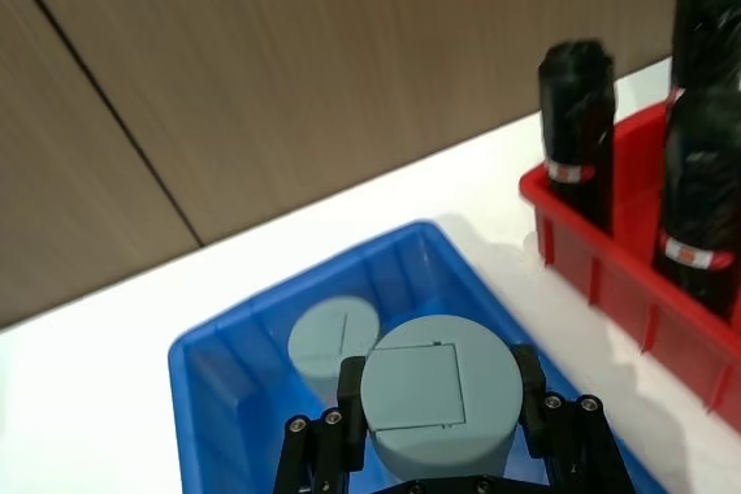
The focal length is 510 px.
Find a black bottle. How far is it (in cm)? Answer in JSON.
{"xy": [576, 74], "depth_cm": 27.5}
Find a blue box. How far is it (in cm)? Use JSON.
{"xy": [235, 382], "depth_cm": 31.7}
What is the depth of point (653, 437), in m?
0.277
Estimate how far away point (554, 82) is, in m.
0.278
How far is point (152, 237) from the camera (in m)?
0.445
